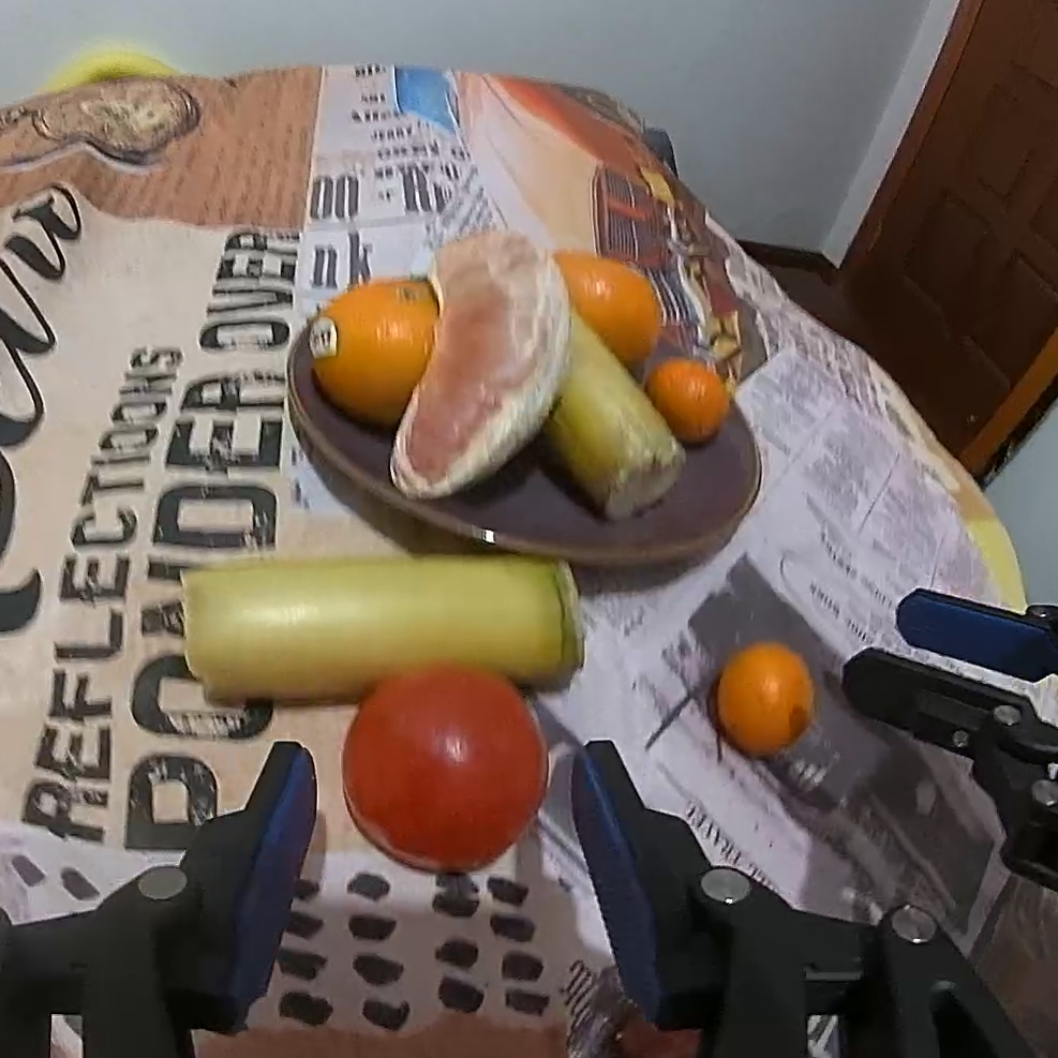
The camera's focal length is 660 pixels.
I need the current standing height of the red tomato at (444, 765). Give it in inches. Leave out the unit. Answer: 1.4
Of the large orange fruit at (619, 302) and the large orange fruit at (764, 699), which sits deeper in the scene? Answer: large orange fruit at (619, 302)
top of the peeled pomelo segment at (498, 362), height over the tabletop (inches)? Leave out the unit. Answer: 2.7
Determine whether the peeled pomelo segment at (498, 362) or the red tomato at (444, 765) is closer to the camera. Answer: red tomato
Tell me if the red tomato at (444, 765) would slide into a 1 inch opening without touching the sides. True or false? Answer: false
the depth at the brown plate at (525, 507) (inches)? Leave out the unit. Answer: 8.8
